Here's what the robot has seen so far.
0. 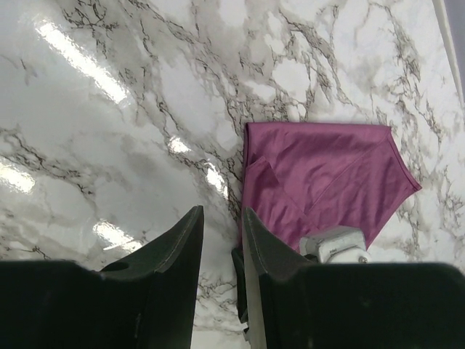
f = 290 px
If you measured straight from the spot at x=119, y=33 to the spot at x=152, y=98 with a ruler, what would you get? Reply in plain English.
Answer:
The estimated distance from the spot at x=152, y=98 to the spot at x=119, y=33 is 5.7 cm.
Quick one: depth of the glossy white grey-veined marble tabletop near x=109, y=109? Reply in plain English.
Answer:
The camera sees the glossy white grey-veined marble tabletop near x=109, y=109 at a depth of 24.4 cm.
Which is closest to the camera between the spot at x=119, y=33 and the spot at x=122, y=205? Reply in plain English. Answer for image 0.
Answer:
Looking at the spot at x=119, y=33 and the spot at x=122, y=205, the camera sits closer to the spot at x=119, y=33.
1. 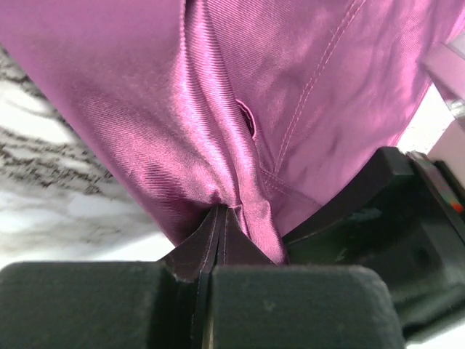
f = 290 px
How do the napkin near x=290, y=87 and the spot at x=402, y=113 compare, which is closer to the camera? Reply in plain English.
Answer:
Measured from the camera, the closer of the napkin near x=290, y=87 and the spot at x=402, y=113 is the napkin near x=290, y=87.
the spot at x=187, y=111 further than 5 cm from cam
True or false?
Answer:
True.
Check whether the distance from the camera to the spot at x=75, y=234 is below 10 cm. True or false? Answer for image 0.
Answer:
False.
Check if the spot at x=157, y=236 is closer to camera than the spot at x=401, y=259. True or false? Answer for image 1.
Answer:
False.
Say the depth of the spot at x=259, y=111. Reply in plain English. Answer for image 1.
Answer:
Measured from the camera, the spot at x=259, y=111 is 13.8 cm away.
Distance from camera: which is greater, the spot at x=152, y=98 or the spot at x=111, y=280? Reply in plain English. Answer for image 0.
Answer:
Of the spot at x=152, y=98 and the spot at x=111, y=280, the more distant from the viewpoint is the spot at x=152, y=98.
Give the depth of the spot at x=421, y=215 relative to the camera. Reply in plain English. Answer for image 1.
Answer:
The spot at x=421, y=215 sits 12.4 cm from the camera.
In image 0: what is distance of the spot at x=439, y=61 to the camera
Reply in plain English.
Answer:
The spot at x=439, y=61 is at a depth of 44.4 cm.
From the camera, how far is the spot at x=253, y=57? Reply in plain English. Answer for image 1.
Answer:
The estimated depth of the spot at x=253, y=57 from the camera is 12.2 cm.
